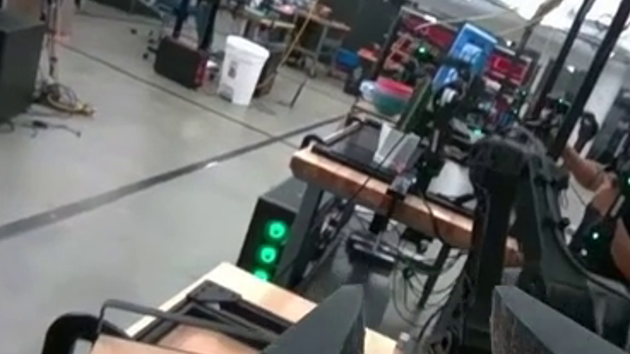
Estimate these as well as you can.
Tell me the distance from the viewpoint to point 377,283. 2.79 meters
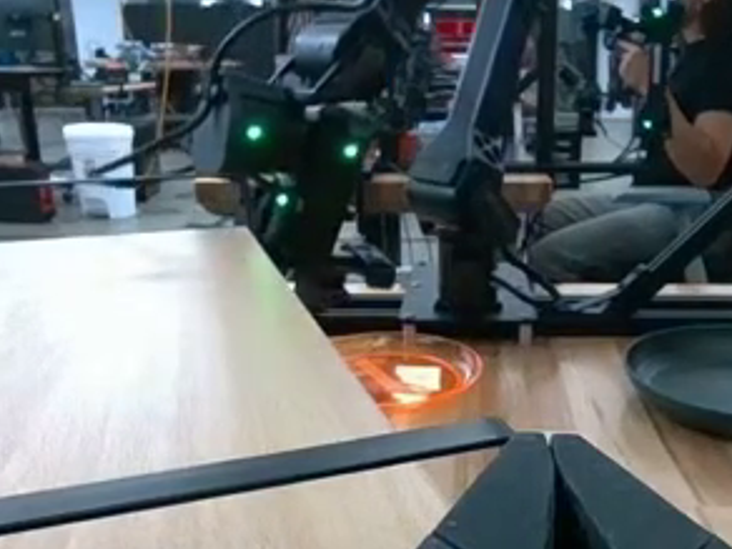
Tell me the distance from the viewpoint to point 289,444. 0.24 meters
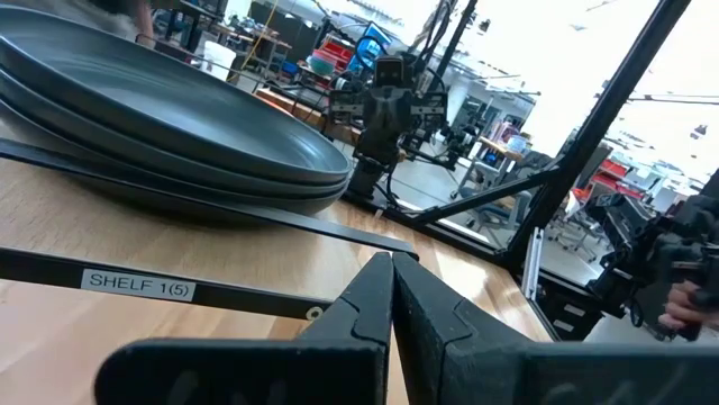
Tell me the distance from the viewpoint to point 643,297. 0.75 meters
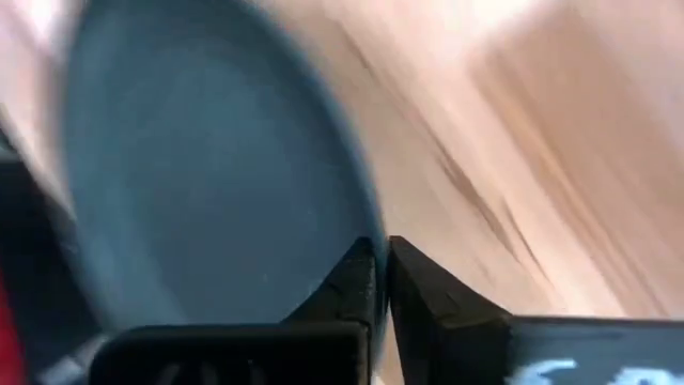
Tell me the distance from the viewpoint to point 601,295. 0.11 meters
